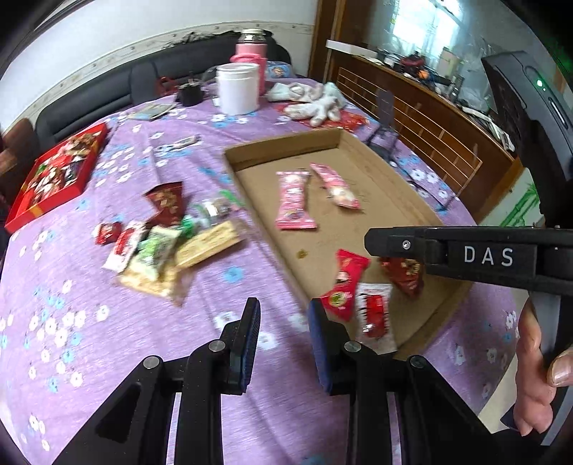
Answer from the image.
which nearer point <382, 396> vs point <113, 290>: point <382, 396>
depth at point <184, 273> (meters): 0.20
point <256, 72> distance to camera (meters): 0.33
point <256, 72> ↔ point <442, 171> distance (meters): 0.84
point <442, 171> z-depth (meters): 0.73
